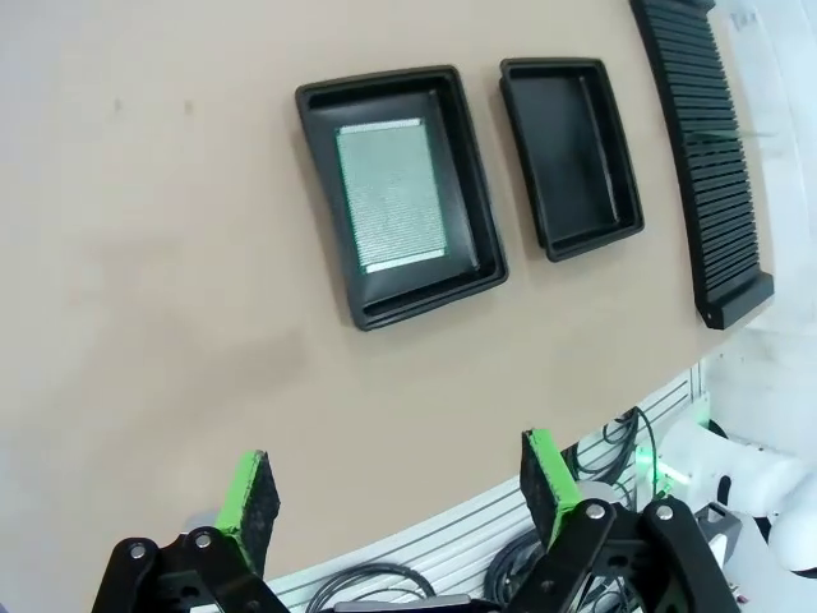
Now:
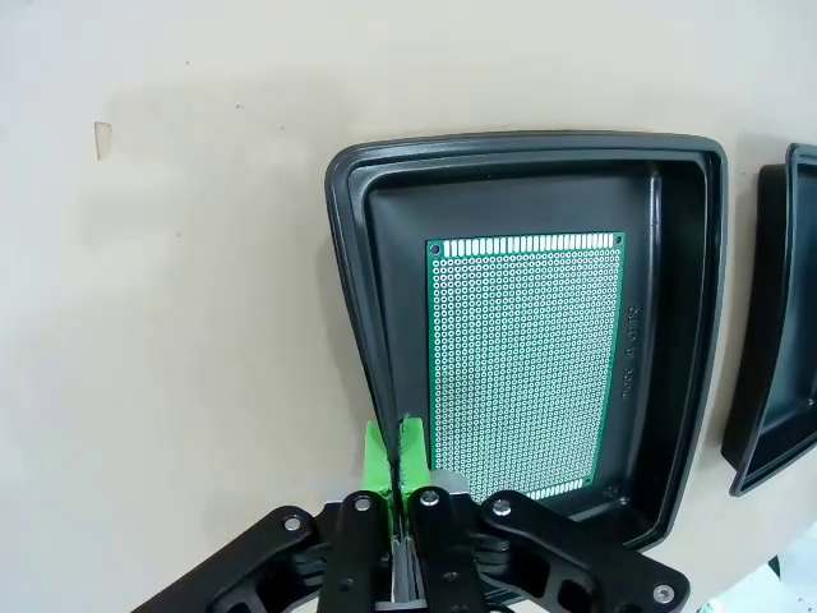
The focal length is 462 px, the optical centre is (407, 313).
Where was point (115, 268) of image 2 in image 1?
[202, 160]
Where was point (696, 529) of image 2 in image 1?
[555, 313]
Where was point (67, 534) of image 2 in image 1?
[154, 325]
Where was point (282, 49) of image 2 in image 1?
[264, 72]
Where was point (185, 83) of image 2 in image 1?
[228, 87]
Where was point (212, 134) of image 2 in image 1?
[241, 105]
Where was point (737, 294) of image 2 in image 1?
[506, 149]
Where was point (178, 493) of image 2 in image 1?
[228, 272]
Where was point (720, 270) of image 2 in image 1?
[463, 121]
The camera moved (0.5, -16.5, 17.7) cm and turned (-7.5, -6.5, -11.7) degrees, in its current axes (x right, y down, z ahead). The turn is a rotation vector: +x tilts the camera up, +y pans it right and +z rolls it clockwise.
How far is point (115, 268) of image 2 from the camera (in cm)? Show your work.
Match in image 1: (202, 160)
Lens distortion: too large to triangulate
Depth: about 12.7 cm
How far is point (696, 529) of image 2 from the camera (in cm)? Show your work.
Match in image 1: (555, 313)
Lens distortion: too large to triangulate
Depth: about 24.1 cm
